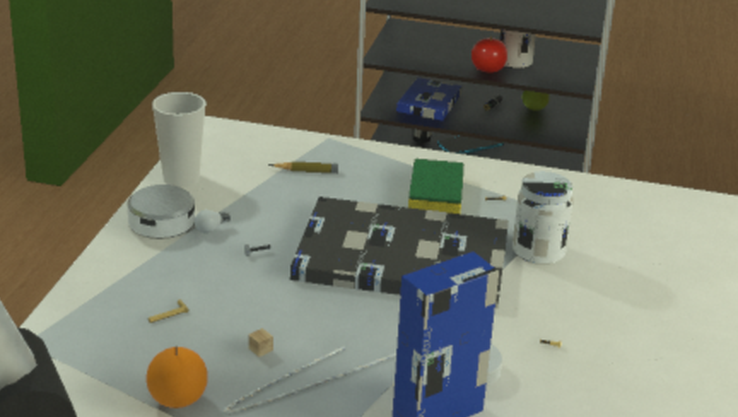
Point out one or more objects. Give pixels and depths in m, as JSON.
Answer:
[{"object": "book", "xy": [388, 243], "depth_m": 1.505}, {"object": "box", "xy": [443, 344], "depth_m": 1.186}, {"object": "cup", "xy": [180, 135], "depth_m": 1.592}, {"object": "can", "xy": [161, 211], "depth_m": 1.517}]

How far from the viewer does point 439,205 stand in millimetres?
1600

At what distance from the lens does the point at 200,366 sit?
1.238m

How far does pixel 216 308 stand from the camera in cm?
140.5

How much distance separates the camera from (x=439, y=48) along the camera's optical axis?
2.899m

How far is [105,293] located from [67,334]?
0.085 m

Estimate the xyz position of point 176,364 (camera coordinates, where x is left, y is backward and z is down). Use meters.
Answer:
(0.193, -1.225, 0.156)

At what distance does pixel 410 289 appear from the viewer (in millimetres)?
1161

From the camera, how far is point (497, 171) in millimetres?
1719

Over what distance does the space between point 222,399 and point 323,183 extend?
1.537 feet

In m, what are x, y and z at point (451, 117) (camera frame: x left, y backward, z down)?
(-0.198, -2.896, -0.219)

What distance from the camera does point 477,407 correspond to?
1.264 meters

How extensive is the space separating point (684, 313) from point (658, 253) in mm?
129

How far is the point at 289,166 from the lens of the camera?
66.30 inches
